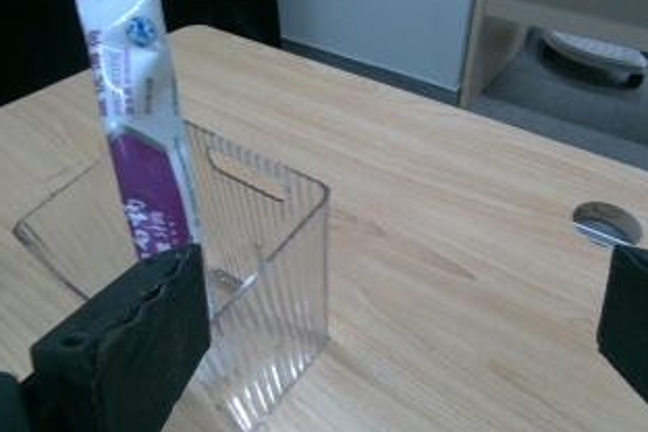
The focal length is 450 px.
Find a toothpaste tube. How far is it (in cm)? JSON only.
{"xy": [119, 11], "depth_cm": 19.0}
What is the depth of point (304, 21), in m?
1.638
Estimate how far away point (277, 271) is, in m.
0.177
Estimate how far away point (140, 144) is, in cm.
20.3
